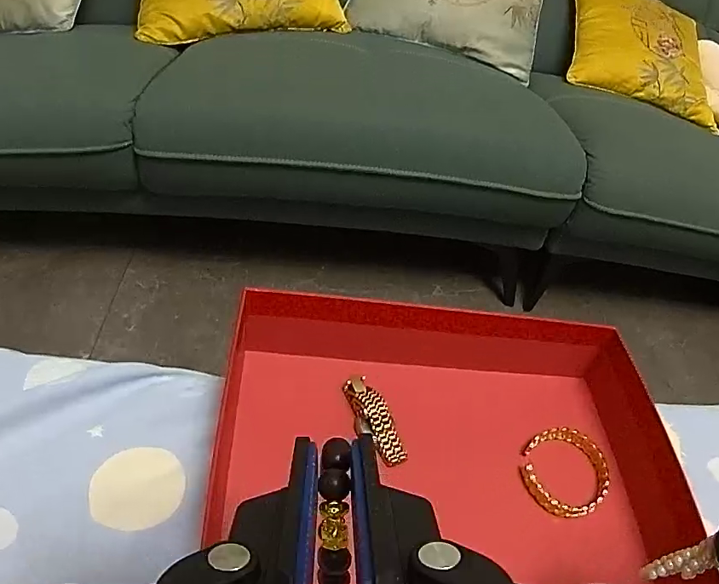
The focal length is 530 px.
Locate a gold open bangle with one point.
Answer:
(564, 475)

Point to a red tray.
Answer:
(250, 348)

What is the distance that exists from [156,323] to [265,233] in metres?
0.339

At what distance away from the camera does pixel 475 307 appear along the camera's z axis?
1.033 metres

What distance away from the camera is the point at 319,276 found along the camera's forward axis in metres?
1.028

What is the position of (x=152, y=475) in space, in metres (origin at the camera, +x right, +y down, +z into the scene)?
(-0.105, 0.093, 0.243)

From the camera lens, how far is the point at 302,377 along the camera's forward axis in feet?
1.017

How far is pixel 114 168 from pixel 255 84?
0.817 ft

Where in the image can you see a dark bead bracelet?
[333,535]

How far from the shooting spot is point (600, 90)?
1.042 m

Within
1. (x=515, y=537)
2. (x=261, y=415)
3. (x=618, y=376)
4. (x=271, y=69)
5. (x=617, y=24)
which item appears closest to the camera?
(x=515, y=537)

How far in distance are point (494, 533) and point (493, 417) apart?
0.080 m

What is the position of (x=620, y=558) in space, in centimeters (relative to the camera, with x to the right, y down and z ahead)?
(14.8, 14.6, 24.2)

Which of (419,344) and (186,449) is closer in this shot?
(186,449)

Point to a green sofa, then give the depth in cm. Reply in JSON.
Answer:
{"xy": [250, 117], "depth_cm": 71.3}

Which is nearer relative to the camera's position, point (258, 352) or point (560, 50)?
point (258, 352)

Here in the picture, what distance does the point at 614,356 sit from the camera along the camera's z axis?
318 mm

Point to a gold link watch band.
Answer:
(376,417)

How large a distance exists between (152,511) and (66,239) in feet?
3.120

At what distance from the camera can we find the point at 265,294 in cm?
29.2

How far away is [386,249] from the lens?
1.131 metres

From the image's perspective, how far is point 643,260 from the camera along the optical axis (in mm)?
917
